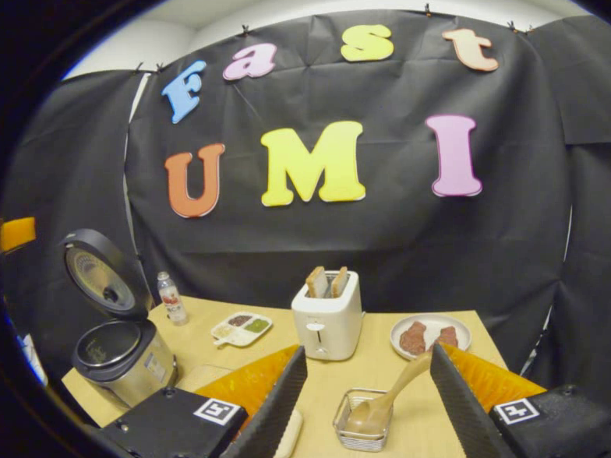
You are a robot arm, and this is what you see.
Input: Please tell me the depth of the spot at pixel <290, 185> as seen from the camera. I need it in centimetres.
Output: 86.9 cm
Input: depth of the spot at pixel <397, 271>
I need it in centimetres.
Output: 78.5 cm
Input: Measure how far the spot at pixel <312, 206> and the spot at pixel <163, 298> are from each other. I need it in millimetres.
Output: 612 mm
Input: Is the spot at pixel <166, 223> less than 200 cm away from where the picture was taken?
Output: Yep
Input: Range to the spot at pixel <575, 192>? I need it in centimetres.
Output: 48.1 cm
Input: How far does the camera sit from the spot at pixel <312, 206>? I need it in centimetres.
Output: 85.0 cm
